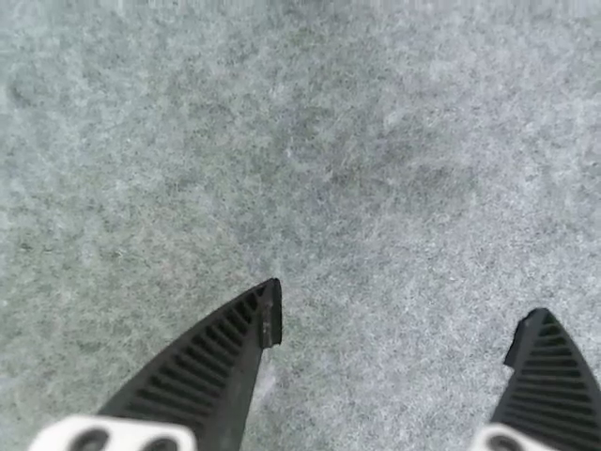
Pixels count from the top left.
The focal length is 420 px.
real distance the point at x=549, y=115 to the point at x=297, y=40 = 10.8 cm
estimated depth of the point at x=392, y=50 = 17.2 cm
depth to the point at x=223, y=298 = 16.9 cm
